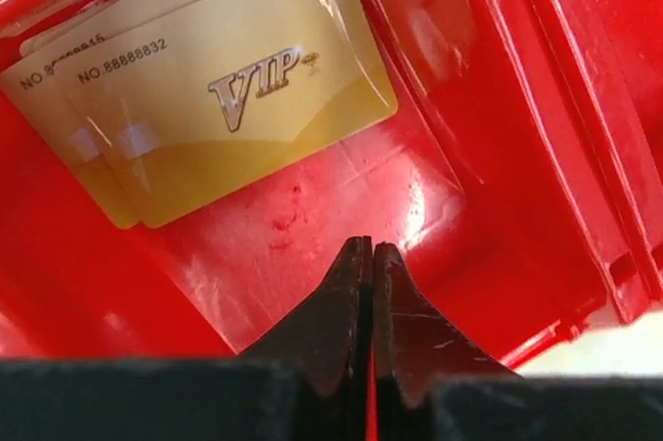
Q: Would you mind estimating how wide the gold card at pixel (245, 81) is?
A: approx. 0.053 m
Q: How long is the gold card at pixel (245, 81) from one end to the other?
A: approx. 0.081 m
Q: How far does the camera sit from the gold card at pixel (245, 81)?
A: approx. 0.173 m
